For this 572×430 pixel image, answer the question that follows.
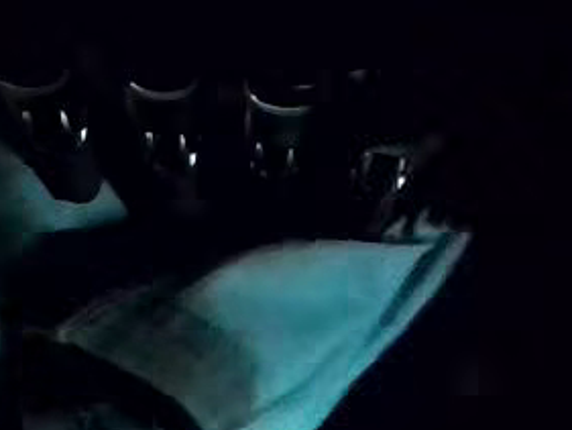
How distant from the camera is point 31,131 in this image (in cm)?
9.6

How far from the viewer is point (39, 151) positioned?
10.4 cm

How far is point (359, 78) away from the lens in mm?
86

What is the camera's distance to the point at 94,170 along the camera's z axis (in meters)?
0.11
